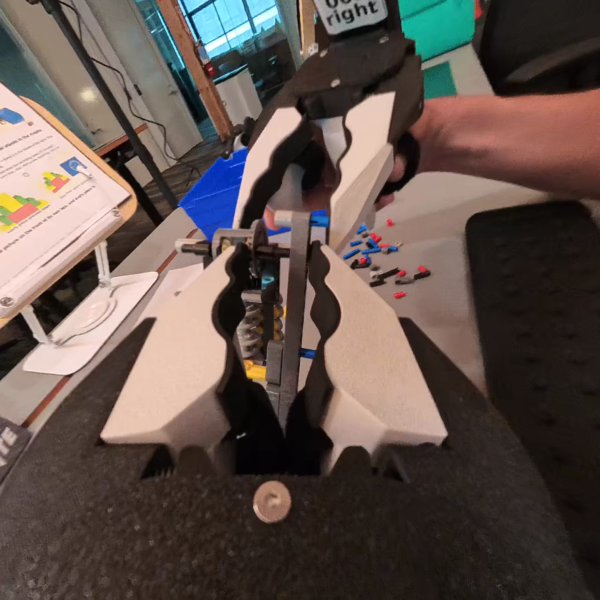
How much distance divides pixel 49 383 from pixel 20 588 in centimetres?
51.5

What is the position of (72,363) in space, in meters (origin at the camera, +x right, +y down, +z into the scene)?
(-0.342, 0.093, 0.439)

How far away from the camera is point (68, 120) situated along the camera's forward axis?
351.5 cm

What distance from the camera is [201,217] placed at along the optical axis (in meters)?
0.505

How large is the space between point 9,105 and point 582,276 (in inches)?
27.79

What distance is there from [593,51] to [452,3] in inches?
18.92

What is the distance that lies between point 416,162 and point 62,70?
522.0cm

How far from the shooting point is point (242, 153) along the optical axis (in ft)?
2.031

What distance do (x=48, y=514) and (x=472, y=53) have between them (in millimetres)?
1264

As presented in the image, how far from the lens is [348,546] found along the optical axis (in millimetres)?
47

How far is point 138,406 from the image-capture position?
0.067m

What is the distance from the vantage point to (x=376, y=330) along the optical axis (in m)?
0.093

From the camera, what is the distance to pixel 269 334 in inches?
6.30

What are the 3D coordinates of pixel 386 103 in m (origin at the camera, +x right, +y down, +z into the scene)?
(0.045, -0.106, 0.166)

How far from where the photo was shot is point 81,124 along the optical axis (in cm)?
357.9

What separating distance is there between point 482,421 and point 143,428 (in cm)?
7.2

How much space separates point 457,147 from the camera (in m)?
0.271

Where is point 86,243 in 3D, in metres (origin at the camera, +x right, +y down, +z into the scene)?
(-0.307, -0.082, 0.415)
